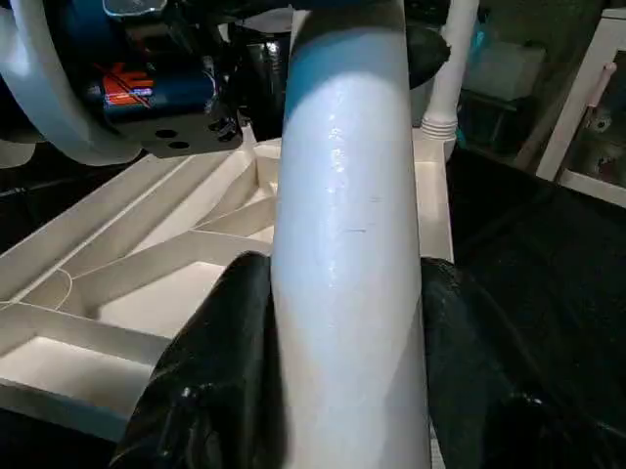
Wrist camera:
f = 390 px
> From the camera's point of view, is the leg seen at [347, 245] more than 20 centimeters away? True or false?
False
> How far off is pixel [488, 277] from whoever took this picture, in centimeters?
36.1 centimeters
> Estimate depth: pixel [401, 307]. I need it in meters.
0.084 meters
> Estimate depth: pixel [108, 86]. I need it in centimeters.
12.1 centimeters
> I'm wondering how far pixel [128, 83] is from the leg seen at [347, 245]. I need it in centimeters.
9.0 centimeters
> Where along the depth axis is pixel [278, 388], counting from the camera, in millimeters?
83 millimeters
